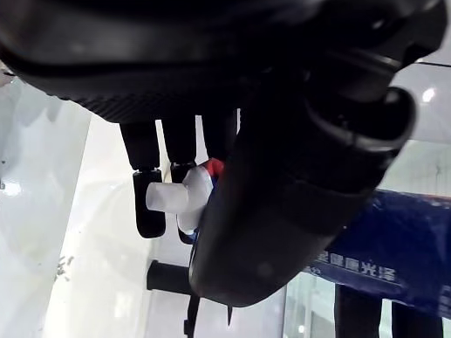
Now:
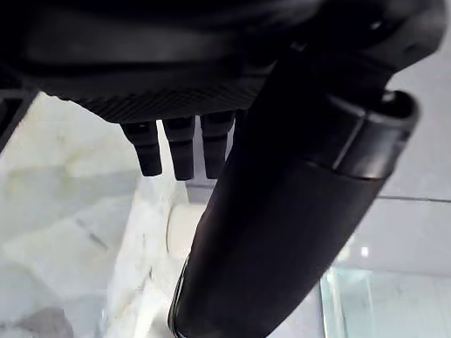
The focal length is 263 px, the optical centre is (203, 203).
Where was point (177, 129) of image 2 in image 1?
on the gripper
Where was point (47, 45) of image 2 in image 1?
on the gripper
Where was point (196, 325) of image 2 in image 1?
on the gripper
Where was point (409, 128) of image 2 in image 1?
on the gripper
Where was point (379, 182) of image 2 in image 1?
on the gripper
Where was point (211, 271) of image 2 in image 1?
on the gripper
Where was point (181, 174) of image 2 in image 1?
moved
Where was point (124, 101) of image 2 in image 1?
on the gripper
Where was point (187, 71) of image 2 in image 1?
on the gripper
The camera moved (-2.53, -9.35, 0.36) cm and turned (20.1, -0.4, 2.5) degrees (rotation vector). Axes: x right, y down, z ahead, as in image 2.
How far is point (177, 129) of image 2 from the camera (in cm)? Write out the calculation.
Same point in image 1: it moves with the camera, so can't triangulate
Depth by eye ≈ 13.0 cm
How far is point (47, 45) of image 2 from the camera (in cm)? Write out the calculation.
Same point in image 1: it moves with the camera, so can't triangulate
Depth by eye ≈ 4.4 cm
